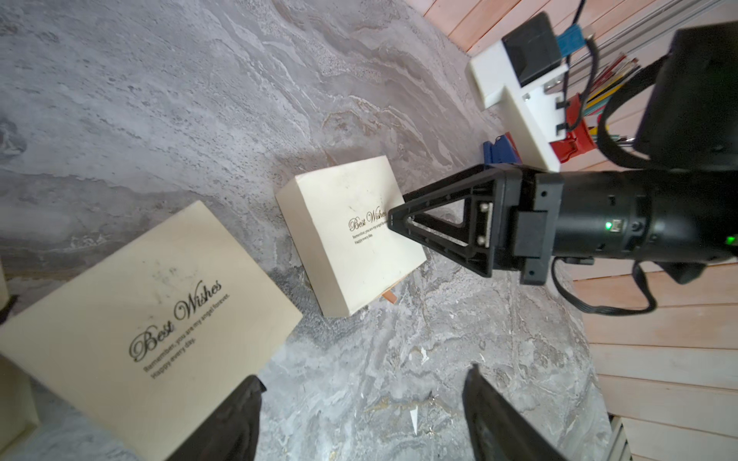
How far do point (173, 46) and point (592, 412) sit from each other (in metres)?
0.75

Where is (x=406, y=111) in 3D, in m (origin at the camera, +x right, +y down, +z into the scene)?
(0.053, -0.141, 0.314)

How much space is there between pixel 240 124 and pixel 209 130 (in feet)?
0.07

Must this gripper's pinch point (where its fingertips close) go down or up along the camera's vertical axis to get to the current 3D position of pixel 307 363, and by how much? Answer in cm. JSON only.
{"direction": "down", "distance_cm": 3.1}

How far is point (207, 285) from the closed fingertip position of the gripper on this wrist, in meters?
0.08

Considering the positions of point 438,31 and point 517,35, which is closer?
point 517,35

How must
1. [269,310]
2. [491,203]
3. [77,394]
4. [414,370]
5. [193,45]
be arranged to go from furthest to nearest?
[414,370] → [193,45] → [491,203] → [269,310] → [77,394]

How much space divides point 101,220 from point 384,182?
0.561 feet

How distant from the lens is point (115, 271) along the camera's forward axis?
4.07 inches

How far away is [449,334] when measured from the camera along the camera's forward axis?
0.894ft

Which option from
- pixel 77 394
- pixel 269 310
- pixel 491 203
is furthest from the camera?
pixel 491 203

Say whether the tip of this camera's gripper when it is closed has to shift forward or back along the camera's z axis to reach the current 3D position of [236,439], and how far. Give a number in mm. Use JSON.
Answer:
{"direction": "back", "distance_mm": 20}

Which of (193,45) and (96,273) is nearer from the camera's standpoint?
(96,273)

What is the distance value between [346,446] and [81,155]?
0.740 ft

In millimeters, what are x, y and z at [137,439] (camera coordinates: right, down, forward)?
(-84, 71, 96)

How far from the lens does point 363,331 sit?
209 millimetres

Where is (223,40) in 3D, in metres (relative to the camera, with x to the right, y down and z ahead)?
(-0.103, -0.135, 0.191)

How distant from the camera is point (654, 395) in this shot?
0.52m

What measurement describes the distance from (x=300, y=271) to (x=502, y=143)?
1.246 ft

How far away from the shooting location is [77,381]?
91 millimetres

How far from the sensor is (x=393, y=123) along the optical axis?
295mm

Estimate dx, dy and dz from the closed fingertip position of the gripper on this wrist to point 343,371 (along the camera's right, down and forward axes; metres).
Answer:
(-0.014, 0.044, 0.096)

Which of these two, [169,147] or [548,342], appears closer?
[169,147]

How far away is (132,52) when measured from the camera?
15.5 cm

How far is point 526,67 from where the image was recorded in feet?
0.47

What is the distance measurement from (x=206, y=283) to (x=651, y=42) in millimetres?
866

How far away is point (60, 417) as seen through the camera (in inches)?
4.30
